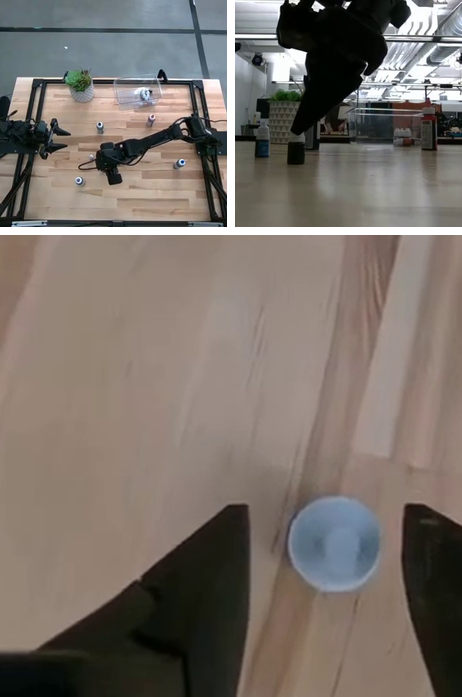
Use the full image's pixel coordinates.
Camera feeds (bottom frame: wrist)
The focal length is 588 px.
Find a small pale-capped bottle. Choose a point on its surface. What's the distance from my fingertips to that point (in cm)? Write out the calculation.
Where the fingertips would meet: pixel (327, 527), depth ≈ 10.9 cm
Small pale-capped bottle: pixel (334, 544), depth ≈ 10.5 cm
Forward = object depth − fingertip depth = 10.5 − 10.9 = -0.4 cm
Right of the fingertips ≈ 0.1 cm
Down from the fingertips ≈ 0.2 cm
Total distance = √(forward² + right² + down²) = √((-0.4)² + 0.1² + 0.2²) = 0.5 cm
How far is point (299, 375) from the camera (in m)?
0.149
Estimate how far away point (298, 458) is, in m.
0.145
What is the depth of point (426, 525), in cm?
9.2
